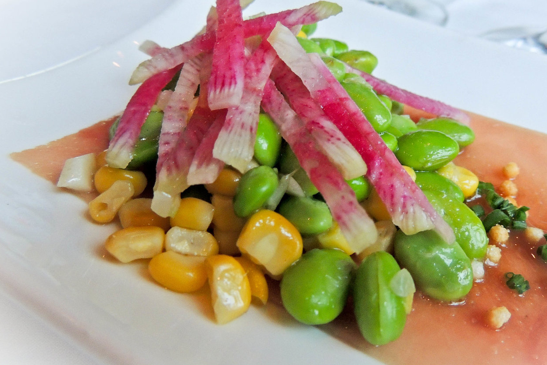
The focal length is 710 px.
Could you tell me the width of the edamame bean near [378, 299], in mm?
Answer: about 9 mm
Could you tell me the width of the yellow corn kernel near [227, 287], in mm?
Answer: about 7 mm
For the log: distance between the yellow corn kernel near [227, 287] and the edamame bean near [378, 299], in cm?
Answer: about 2.7 cm
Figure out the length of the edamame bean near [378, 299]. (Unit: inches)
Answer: about 0.6 in
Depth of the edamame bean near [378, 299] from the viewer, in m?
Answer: about 0.125 m
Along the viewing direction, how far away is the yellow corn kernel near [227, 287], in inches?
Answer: about 5.0 in
